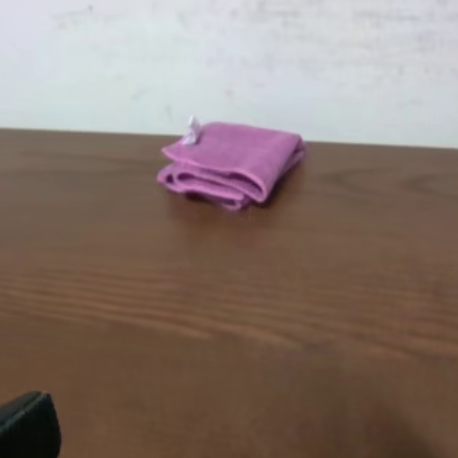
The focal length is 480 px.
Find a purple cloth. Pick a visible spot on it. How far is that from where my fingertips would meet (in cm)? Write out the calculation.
Where the fingertips would meet: pixel (267, 418), depth ≈ 9.5 cm
Purple cloth: pixel (228, 168), depth ≈ 45.2 cm
Forward = object depth - fingertip depth = 45.2 - 9.5 = 35.7 cm
Right of the fingertips ≈ -4.1 cm
Down from the fingertips ≈ -11.2 cm
Distance = sqrt(forward^2 + right^2 + down^2) = sqrt(35.7^2 + (-4.1)^2 + (-11.2)^2) = 37.6 cm
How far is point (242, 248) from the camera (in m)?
0.419
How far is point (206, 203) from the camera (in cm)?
48.4
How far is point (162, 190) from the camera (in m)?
0.510
